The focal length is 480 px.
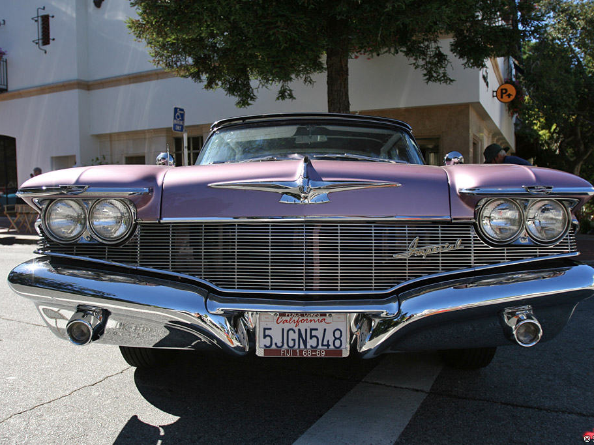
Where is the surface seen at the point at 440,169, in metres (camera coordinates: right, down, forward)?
(0.76, -0.28, 2.54)

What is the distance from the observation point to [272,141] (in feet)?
10.9

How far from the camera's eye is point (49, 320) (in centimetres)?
237

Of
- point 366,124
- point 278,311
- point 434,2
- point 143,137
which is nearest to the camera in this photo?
point 278,311

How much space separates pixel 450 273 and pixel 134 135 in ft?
52.2

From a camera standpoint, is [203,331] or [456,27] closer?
[203,331]

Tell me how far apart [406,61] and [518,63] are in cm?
1074

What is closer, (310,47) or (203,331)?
(203,331)

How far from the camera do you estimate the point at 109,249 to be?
240 cm

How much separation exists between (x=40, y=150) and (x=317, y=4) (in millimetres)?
13668

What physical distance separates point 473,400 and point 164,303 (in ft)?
5.68

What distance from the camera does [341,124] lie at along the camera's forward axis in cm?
347

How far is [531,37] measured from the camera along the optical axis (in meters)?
10.1

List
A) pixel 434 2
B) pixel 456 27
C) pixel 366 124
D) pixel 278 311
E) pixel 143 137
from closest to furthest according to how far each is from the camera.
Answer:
pixel 278 311 → pixel 366 124 → pixel 434 2 → pixel 456 27 → pixel 143 137

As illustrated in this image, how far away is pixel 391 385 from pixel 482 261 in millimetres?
1021

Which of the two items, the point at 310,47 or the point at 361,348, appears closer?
the point at 361,348

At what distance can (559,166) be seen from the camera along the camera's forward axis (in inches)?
1013

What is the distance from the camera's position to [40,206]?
97.5 inches

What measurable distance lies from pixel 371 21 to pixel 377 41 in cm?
34

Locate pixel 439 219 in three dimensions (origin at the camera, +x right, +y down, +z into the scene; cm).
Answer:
(66, -1, 221)

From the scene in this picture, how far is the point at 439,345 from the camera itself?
2.17 metres

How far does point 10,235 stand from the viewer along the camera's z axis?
42.9ft

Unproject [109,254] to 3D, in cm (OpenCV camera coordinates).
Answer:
(-92, 16, 240)
